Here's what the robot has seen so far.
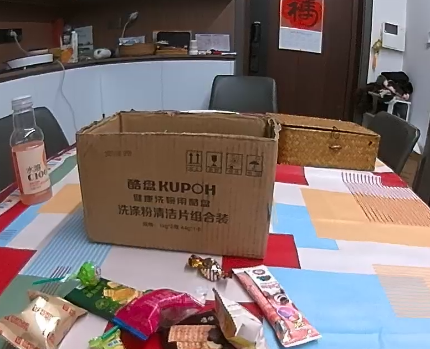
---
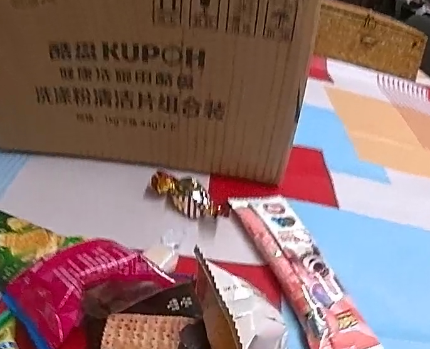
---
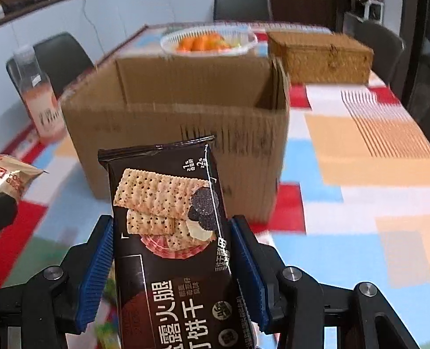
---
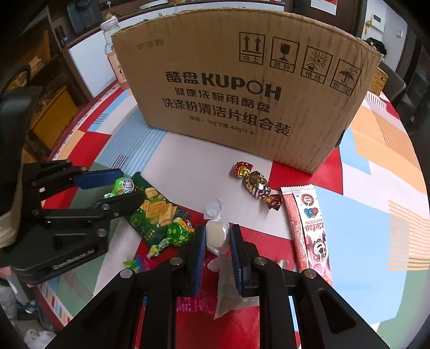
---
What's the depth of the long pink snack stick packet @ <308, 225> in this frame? Approximately 134 millimetres.
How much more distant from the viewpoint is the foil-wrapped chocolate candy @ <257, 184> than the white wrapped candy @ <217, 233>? By about 41 millimetres.
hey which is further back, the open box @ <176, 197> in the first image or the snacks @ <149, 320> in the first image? Probably the open box.
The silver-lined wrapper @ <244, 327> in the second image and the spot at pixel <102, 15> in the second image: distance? They're about 195 millimetres apart.
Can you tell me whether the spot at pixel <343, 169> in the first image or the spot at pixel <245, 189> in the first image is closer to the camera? That would be the spot at pixel <245, 189> in the first image.
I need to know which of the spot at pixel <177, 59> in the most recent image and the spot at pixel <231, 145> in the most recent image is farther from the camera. The spot at pixel <231, 145> in the most recent image, I'd say.
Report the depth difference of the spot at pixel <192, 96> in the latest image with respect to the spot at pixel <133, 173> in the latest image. Close to -51 millimetres.
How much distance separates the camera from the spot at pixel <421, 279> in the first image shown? Depth: 374 millimetres.
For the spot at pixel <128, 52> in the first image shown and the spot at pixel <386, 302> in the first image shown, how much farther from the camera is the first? by 1925 millimetres
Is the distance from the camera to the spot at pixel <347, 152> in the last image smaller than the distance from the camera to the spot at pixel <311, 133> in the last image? no
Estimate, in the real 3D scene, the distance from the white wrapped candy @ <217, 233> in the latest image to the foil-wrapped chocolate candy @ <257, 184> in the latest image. About 64 millimetres, straight-line.
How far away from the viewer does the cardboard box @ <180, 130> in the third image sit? Its depth is about 241 millimetres.
